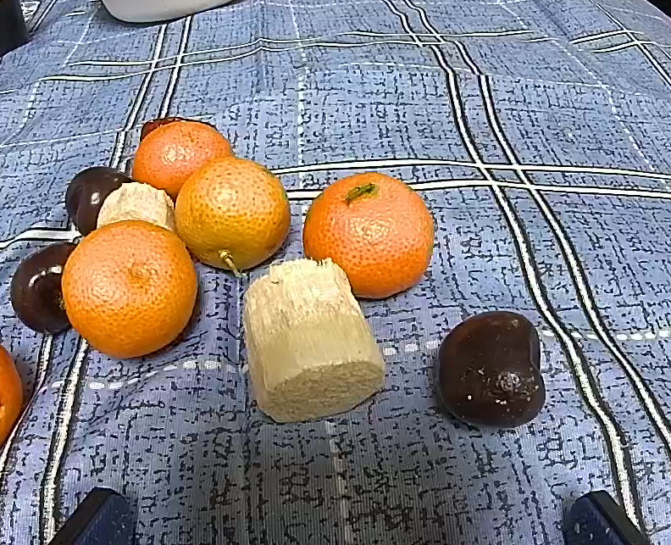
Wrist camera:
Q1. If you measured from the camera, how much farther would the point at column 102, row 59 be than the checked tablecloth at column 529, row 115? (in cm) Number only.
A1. 6.3

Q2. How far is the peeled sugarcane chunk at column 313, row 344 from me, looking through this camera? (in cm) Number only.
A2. 10.8

